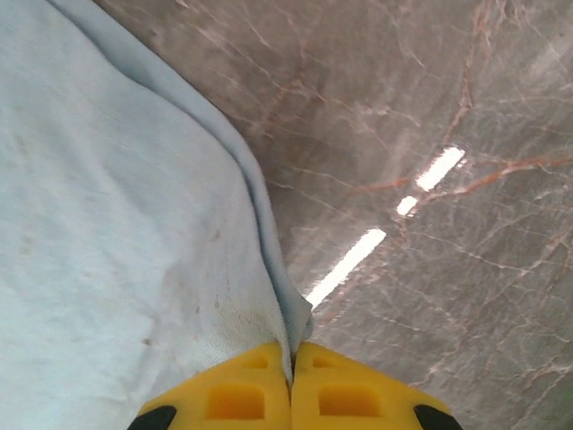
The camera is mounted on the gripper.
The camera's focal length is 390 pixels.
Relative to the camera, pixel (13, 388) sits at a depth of 16.3 centimeters.
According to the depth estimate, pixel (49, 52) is 12.0 centimeters from the camera.
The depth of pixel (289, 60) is 12.4 centimeters.
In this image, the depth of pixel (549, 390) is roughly 17.0 centimeters.
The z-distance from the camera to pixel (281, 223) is 14.2 centimeters.
